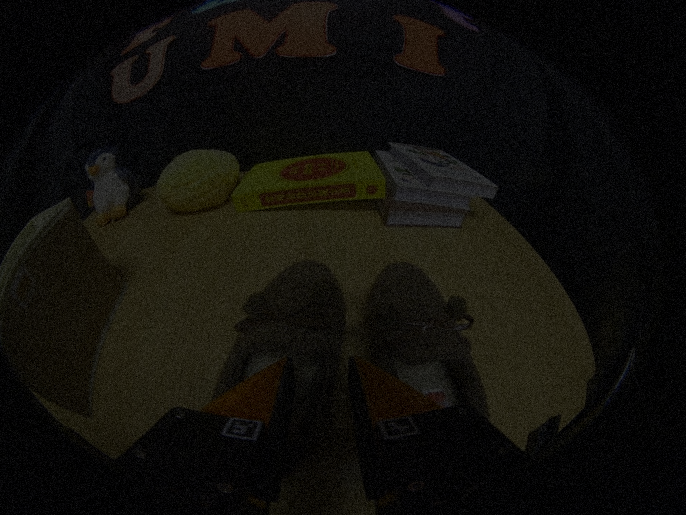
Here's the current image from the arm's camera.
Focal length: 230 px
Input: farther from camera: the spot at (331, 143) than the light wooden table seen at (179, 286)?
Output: yes
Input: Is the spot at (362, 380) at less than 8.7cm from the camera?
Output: no
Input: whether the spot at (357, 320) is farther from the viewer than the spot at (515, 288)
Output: no
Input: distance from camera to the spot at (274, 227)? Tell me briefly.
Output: Roughly 35.3cm from the viewpoint.
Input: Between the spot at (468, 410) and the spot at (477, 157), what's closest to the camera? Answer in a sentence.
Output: The spot at (468, 410) is nearer the lens.
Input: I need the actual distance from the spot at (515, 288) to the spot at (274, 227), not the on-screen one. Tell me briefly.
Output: About 38.6cm.
